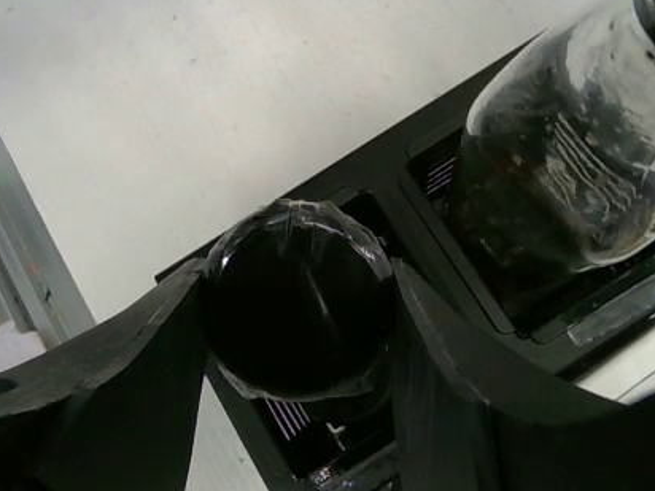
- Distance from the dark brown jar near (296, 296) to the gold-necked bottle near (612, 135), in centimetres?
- 7.0 cm
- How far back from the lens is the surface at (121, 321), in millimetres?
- 105 mm
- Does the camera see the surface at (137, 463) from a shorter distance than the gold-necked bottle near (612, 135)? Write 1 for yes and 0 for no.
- 1
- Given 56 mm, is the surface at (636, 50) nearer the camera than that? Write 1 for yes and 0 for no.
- 0
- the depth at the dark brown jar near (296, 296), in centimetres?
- 13.0 cm
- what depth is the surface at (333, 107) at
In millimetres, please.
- 375 mm
